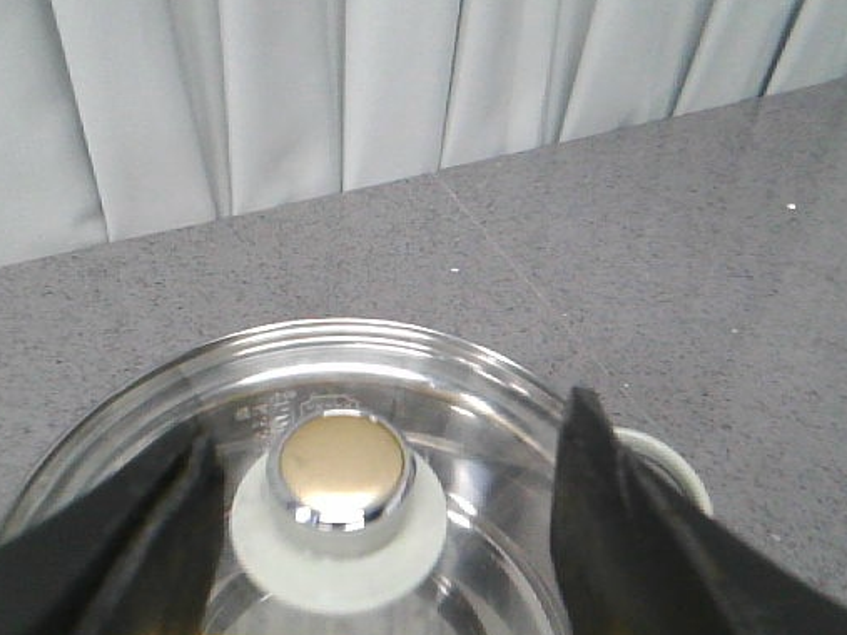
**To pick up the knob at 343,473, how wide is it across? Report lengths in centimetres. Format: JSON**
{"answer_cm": 6.0}

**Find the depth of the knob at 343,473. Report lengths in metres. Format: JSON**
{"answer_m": 0.241}

